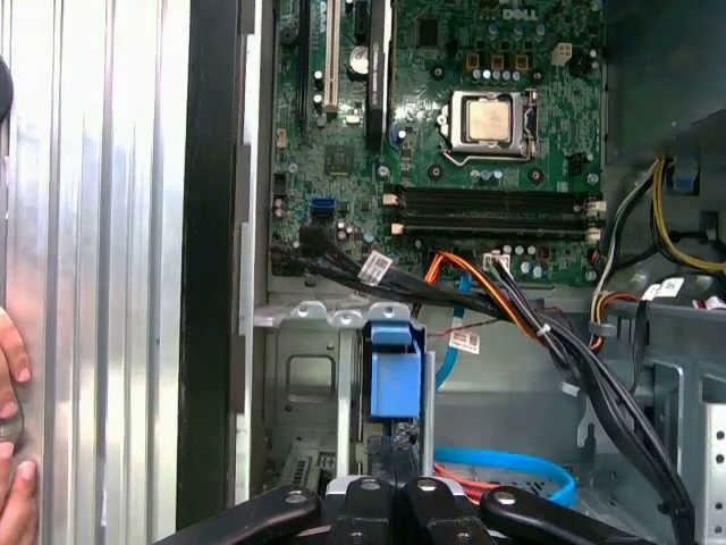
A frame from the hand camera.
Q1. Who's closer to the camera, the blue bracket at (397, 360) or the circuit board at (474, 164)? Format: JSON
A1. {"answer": "blue bracket"}

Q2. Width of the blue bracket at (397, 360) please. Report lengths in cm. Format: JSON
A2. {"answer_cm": 2.1}

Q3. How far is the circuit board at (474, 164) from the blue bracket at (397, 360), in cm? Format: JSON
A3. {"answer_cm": 19.7}

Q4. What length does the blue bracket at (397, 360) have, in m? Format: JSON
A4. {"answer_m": 0.040}

